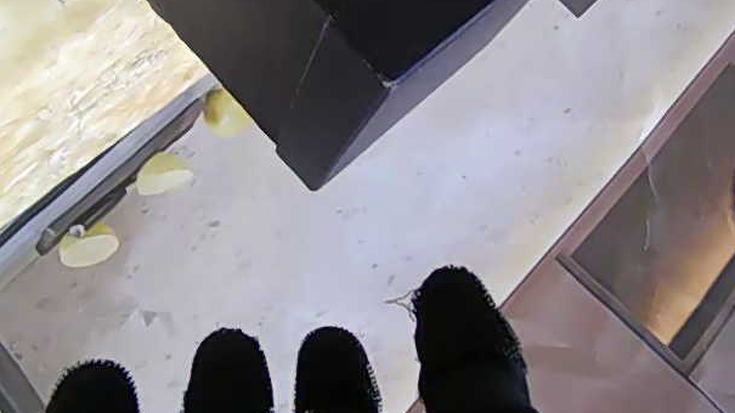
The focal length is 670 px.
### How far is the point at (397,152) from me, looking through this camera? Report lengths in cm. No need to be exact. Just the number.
57

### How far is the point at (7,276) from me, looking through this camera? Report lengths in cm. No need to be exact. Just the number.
53

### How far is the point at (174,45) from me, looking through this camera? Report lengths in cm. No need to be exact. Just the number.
46

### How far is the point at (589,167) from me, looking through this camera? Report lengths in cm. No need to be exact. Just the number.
60

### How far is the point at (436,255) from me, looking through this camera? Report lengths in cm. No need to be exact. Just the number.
55

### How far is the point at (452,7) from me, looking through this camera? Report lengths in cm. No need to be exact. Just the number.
23

